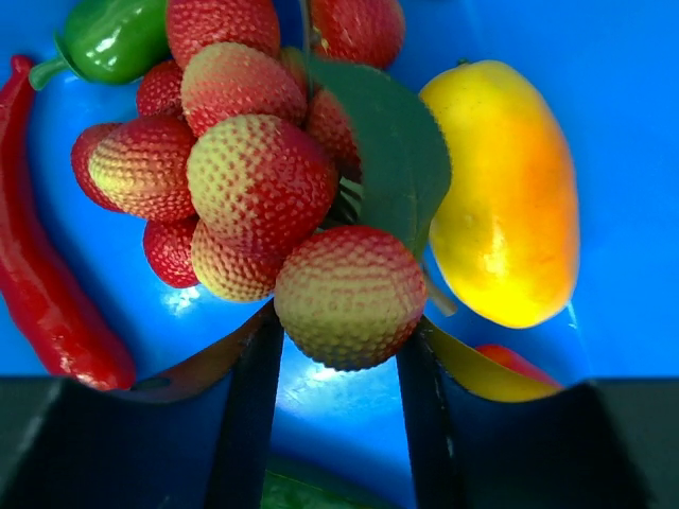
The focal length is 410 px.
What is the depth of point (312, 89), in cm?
13.3
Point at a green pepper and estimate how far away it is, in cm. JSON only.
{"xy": [111, 36], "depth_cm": 14.9}
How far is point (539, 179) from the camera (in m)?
0.152
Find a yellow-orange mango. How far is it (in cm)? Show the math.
Position in the image: (509, 212)
Edges: (493, 61), (511, 327)
Apparent size = sqrt((511 - 493)^2 + (327 - 61)^2) = 267 px
Real size: about 10.4 cm
Depth = focal length * real size / apparent size = 410 * 10.4 / 267 = 16.0 cm
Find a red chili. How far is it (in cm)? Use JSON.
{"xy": [42, 287], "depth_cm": 18.6}
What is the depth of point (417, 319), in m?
0.110
